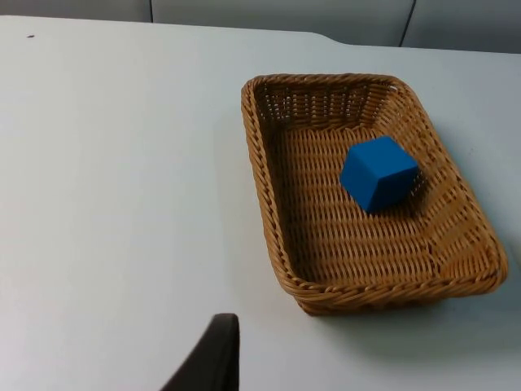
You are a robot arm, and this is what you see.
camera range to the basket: 48 centimetres
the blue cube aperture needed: 8 centimetres
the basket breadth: 20 centimetres
